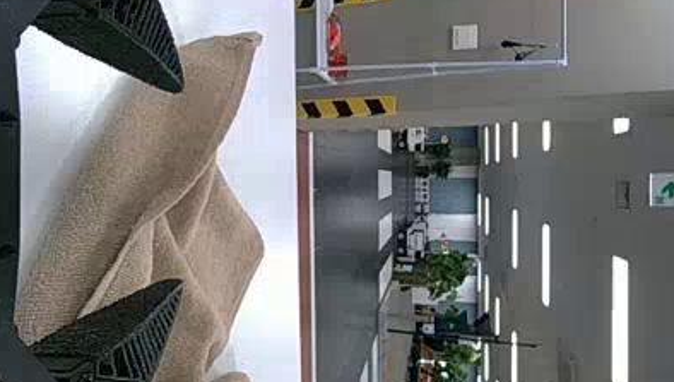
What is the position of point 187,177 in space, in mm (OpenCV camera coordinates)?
(-104, -10, 255)

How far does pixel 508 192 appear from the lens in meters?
7.252

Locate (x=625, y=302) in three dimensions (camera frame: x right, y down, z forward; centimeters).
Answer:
(263.4, 101.7, 341.9)

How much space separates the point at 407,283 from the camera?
7.836 metres

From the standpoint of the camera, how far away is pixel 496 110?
6.901ft

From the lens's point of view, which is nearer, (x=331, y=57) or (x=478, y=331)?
(x=331, y=57)

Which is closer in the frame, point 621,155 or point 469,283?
point 621,155

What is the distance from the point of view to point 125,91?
0.265 m

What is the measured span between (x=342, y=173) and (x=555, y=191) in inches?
130.76

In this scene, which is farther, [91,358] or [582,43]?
[582,43]

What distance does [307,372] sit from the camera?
9.971 feet

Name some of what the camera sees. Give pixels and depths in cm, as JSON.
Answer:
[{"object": "green arrow", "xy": [671, 189], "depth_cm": 248.4}]

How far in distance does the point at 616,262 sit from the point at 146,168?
435.8cm

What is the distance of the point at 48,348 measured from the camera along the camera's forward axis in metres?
0.128

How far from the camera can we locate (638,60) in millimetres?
1712

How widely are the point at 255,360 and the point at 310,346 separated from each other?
2.867 metres

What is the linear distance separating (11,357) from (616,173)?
4.478 m

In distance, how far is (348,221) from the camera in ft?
14.552
